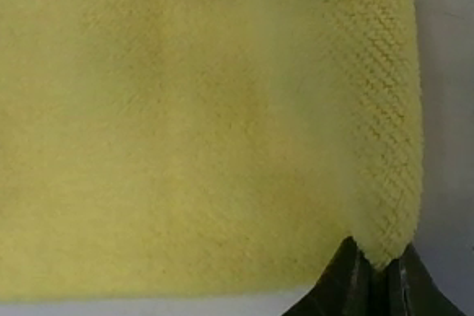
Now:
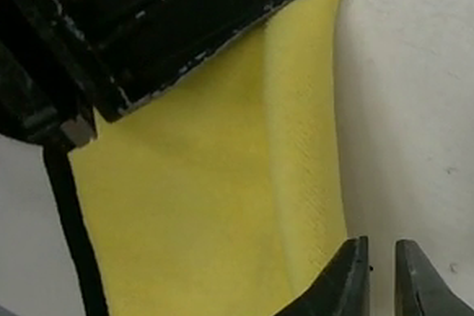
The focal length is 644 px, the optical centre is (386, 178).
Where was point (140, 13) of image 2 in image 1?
moved
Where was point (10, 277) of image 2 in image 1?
out of view
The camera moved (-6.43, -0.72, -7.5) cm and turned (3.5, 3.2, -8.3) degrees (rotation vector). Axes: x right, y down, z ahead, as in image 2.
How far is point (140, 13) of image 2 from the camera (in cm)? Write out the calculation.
In image 1: it moved, so can't triangulate
Depth by eye ≈ 19.9 cm
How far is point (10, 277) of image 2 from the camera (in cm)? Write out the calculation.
In image 1: out of view, so can't triangulate
Depth by eye ≈ 30.6 cm
